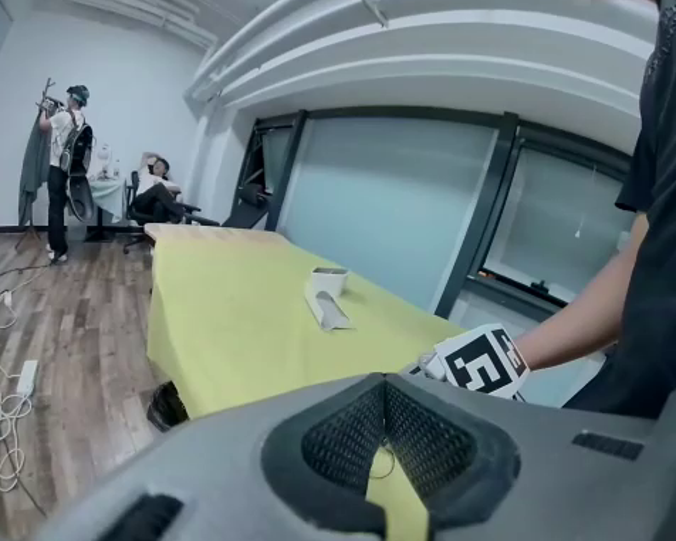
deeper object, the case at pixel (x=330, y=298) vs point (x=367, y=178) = point (x=367, y=178)
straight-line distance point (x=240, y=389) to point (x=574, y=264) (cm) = 151.3
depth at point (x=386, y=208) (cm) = 130.0
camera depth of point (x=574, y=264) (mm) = 739
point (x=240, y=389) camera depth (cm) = 30.8
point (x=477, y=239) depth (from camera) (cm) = 87.7
